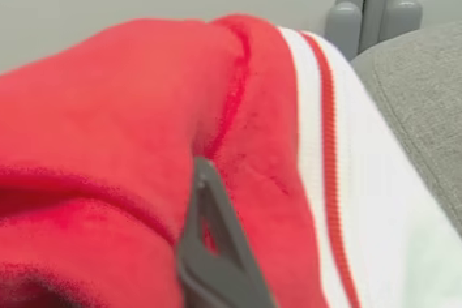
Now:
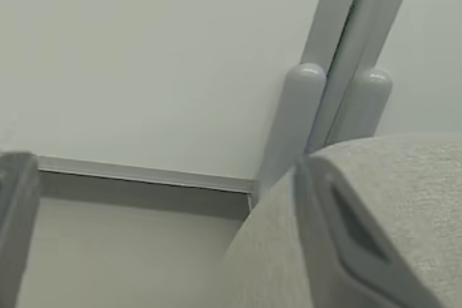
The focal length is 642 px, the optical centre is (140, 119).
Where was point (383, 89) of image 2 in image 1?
[414, 13]
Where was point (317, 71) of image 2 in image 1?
[352, 8]
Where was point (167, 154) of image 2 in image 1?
hidden
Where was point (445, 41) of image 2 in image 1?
out of view
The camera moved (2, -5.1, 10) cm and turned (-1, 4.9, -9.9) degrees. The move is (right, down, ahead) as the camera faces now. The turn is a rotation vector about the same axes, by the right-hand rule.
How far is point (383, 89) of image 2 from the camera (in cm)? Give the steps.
In image 1: (414, 13)
Lens distortion: small
Without the rotation = (414, 13) rotated by (1, -4.9, 9.9) degrees = (366, 48)
Disparity in y = 48 - 89 = -41 px
Pixels from centre = 48 - 119 = -71 px
Depth = (focal length × move down - pixels from centre × move ahead) / disparity = (642 × (-5.1) - (-71) × 10) / (-41) = (-3274.2 - (-710)) / (-41) = -2564.2 / (-41) = 62.5 cm
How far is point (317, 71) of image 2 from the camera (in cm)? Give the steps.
In image 1: (352, 8)
Lens distortion: small
Without the rotation = (352, 8) rotated by (1, -4.9, 9.9) degrees = (310, 32)
Disparity in y = 32 - 71 = -39 px
Pixels from centre = 32 - 119 = -87 px
Depth = (focal length × move down - pixels from centre × move ahead) / disparity = (642 × (-5.1) - (-87) × 10) / (-39) = (-3274.2 - (-870)) / (-39) = -2404.2 / (-39) = 61.6 cm
